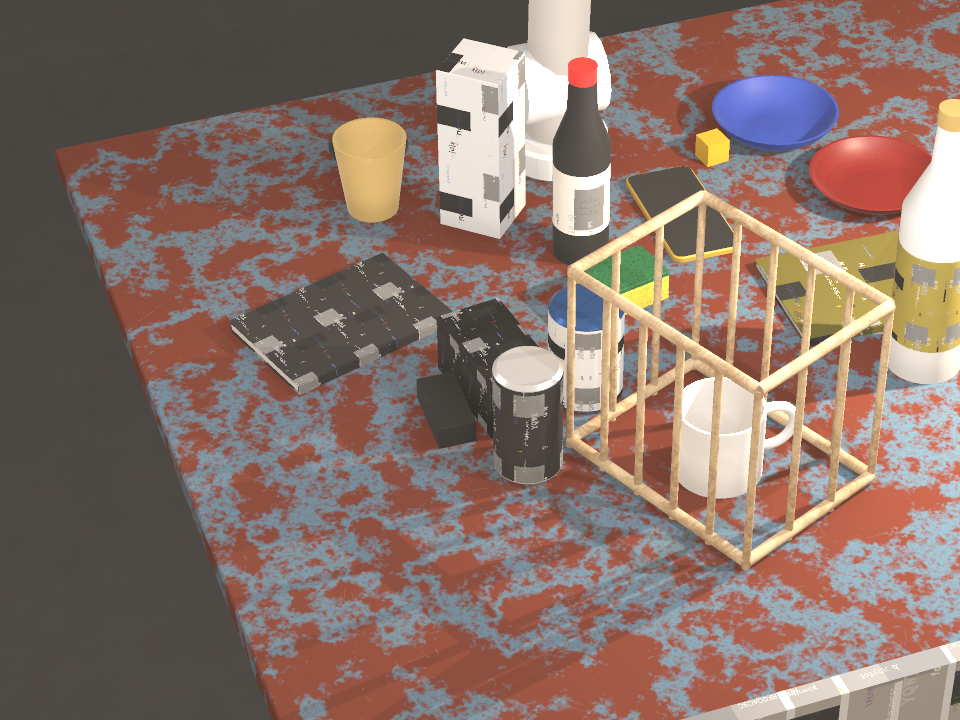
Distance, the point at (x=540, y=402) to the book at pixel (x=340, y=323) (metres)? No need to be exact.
About 0.3 metres apart.
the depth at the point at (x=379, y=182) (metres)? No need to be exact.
It's 2.6 metres away.
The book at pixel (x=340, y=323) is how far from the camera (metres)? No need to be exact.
The depth is 2.5 metres.
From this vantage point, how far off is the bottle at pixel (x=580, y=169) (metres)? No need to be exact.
2.5 metres from the camera.
